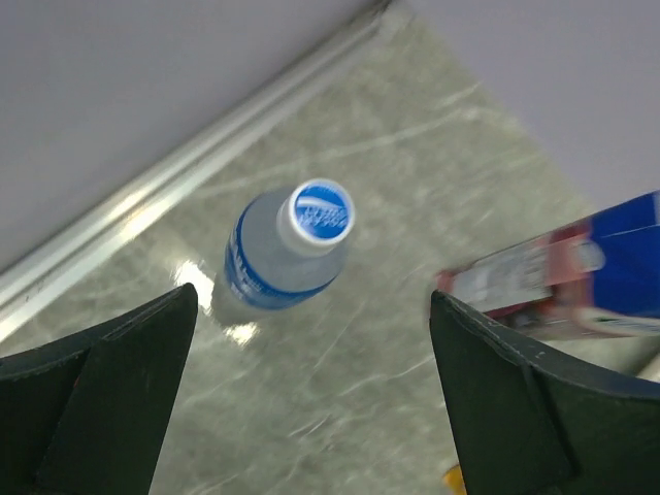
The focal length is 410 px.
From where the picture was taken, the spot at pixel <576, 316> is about 26 centimetres away.
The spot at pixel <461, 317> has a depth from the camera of 12 centimetres.
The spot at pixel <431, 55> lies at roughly 50 centimetres from the camera.
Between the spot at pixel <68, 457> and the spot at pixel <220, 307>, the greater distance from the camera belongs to the spot at pixel <220, 307>.
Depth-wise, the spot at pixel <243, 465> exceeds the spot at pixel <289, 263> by 14 centimetres.
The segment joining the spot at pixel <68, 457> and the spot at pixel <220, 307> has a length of 27 centimetres.
